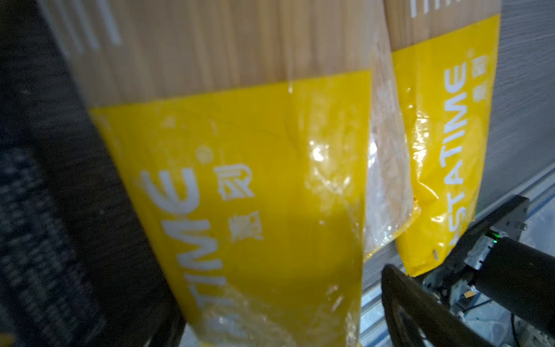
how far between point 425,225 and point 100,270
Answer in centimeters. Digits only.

16.8

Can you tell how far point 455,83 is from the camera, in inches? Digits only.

3.8

